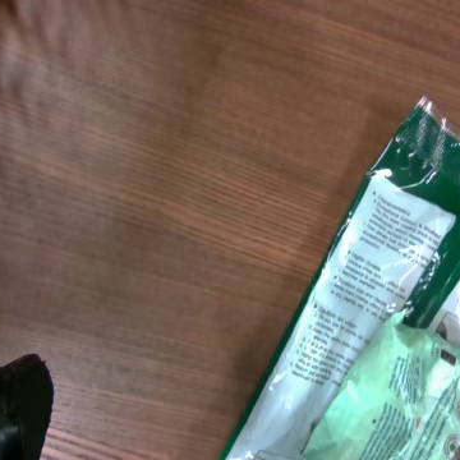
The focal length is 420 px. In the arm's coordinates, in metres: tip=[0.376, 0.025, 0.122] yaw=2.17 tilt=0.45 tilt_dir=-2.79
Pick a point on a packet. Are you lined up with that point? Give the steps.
Packet: at (458, 243)
Spot straight below the gripper: (255, 286)
Error right in the picture ≈ 0.111 m
Error up in the picture ≈ 0.025 m
Picture right, in the arm's axes = (cos(yaw), sin(yaw)) = (cos(2.17), sin(2.17)) = (-0.564, 0.826)
Picture up, in the arm's axes = (-sin(yaw), cos(yaw)) = (-0.826, -0.564)
Move = error right × picture right + error up × picture up = 0.111 × (-0.564, 0.826) + 0.025 × (-0.826, -0.564) = (-0.083, 0.078) m
New position = tip + move = (0.376, 0.025) + (-0.083, 0.078) = (0.293, 0.103) m
Length of the move = √((-0.083)² + 0.078²) = 0.114 m
Lined up (within 0.02 m)? 0.114 ≥ 0.02, so no
